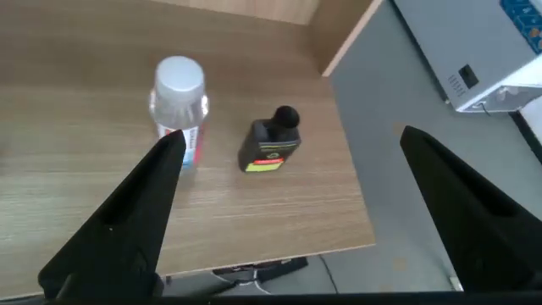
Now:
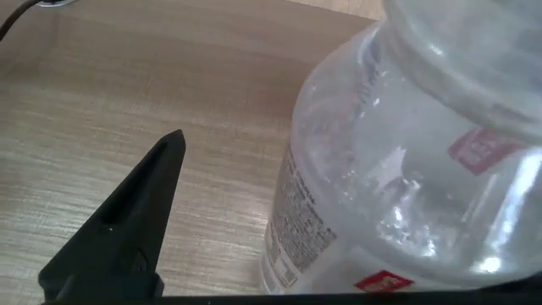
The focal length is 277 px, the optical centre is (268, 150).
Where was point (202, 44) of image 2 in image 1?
[97, 45]
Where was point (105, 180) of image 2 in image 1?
[62, 131]
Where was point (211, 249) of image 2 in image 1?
[128, 153]
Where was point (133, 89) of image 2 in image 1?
[60, 79]
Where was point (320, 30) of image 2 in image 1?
[173, 26]
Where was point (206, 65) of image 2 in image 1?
[102, 59]
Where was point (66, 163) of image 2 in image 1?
[36, 126]
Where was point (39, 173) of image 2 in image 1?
[22, 133]
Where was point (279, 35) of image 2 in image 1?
[146, 32]
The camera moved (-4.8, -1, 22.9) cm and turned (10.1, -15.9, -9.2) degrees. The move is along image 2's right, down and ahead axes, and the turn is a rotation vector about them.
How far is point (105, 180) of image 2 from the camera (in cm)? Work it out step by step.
Match in image 1: (62, 131)
Lens distortion: small
Corrected for the turn = (62, 131) rotated by (-10.1, 15.9, 9.2) degrees = (165, 157)
Shift in x = 165 - 105 = 60 px
Pixels from centre = 165 - 268 = -103 px
Depth = (focal length * move right - pixels from centre * move ahead) / shift = (277 * (-4.8) - (-103) * 22.9) / 60 = (-1329.6 - (-2358.7)) / 60 = 1029.1 / 60 = 17.2 cm
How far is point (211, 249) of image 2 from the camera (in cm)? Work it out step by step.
Match in image 1: (128, 153)
Lens distortion: small
Corrected for the turn = (128, 153) rotated by (-10.1, 15.9, 9.2) degrees = (211, 185)
Shift in y = 185 - 249 = -64 px
Pixels from centre = 185 - 150 = 35 px
Depth = (focal length * move down - pixels from centre * move ahead) / shift = (277 * (-1) - 35 * 22.9) / (-64) = (-277 - 801.5) / (-64) = -1078.5 / (-64) = 16.9 cm
